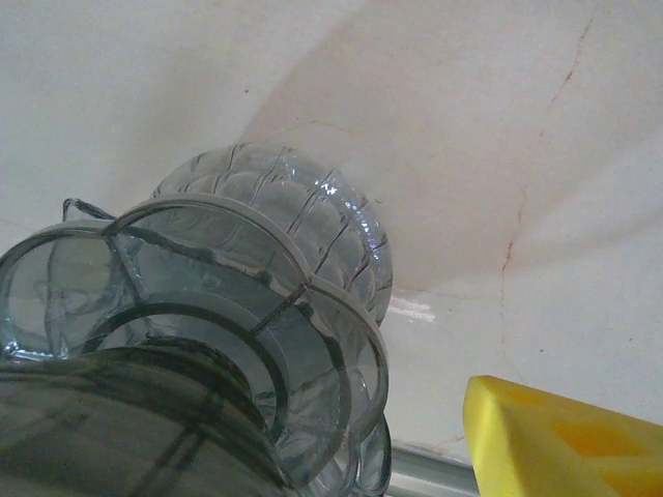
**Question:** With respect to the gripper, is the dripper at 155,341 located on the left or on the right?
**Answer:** Left

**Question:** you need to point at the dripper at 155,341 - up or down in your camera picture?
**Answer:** Up

